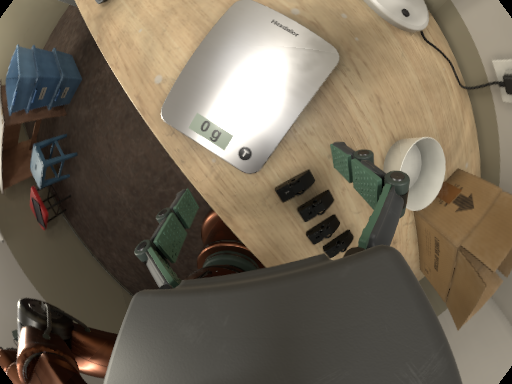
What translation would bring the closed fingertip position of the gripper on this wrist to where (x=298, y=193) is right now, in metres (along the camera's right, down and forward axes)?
(0.056, 0.016, 0.087)

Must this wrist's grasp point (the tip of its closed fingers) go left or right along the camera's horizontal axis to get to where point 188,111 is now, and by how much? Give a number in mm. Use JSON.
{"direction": "left", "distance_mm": 94}

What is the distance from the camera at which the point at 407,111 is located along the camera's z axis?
0.215 m

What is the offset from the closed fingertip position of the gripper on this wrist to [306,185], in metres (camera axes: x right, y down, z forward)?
(0.067, 0.005, 0.084)

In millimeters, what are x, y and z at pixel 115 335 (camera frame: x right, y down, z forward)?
(-231, 236, 178)

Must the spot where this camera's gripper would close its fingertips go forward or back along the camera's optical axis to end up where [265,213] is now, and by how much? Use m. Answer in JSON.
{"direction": "forward", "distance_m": 0.121}

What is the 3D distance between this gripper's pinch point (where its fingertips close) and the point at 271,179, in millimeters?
103

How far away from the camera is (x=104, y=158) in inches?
46.62

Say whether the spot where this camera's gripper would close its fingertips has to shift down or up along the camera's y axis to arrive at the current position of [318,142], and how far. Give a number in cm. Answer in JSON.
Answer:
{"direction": "up", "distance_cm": 5.6}

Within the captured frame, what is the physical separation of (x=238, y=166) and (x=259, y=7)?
23.3cm

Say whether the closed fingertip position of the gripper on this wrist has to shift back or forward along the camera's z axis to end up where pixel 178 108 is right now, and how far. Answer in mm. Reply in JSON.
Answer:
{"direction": "forward", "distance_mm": 52}

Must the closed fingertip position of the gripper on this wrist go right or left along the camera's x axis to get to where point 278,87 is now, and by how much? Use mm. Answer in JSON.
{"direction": "right", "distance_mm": 25}

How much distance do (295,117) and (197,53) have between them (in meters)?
0.160

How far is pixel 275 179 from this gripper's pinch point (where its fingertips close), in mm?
104

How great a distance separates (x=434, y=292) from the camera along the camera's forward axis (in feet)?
1.437

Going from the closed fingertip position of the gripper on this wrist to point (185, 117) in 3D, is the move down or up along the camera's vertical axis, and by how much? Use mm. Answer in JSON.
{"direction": "up", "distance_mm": 87}

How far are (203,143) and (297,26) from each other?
208 millimetres

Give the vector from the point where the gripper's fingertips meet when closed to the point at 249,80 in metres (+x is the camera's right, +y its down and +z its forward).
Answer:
(-0.012, -0.127, 0.037)

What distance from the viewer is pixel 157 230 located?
0.123 metres

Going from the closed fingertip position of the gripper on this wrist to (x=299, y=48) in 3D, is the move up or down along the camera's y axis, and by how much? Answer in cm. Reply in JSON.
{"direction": "up", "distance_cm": 17.1}
